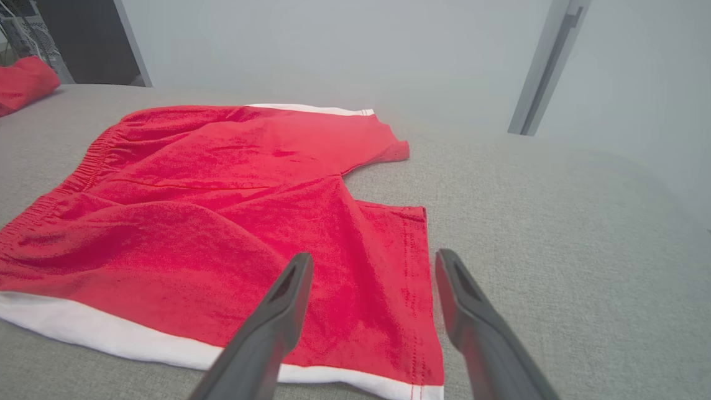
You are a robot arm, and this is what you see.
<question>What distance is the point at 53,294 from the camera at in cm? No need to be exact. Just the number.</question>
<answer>19</answer>
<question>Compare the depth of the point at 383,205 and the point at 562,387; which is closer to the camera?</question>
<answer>point at 562,387</answer>
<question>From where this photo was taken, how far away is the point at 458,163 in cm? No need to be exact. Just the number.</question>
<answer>35</answer>
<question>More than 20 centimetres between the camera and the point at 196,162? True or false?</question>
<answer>true</answer>
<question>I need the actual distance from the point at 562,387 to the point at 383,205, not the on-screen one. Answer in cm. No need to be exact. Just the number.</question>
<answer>18</answer>
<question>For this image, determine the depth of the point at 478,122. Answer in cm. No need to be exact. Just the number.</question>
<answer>73</answer>
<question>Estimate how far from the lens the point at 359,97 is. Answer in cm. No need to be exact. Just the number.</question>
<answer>77</answer>
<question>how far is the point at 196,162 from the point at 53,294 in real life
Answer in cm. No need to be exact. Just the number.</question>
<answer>14</answer>
